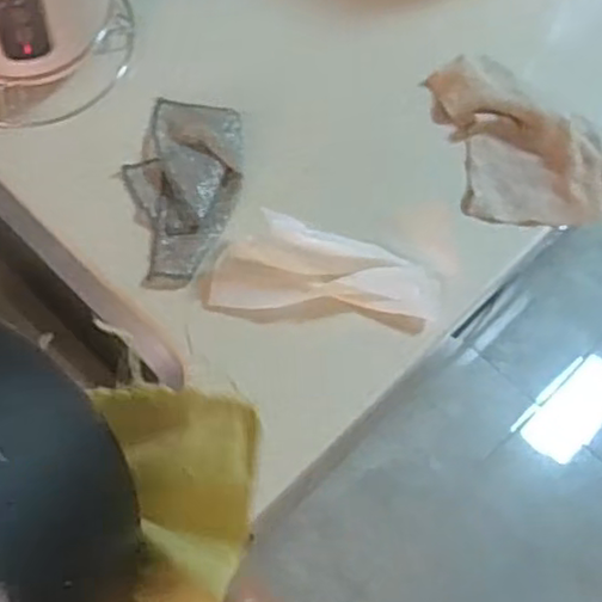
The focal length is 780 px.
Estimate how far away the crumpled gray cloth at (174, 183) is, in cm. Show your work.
Endpoints: (190, 103), (162, 290)
True span: about 16.4 cm
Span in the image = sqrt((190 - 162)^2 + (290 - 103)^2) = 189 px
Depth = focal length * true span / span in the image = 780 * 16.4 / 189 = 67.7 cm
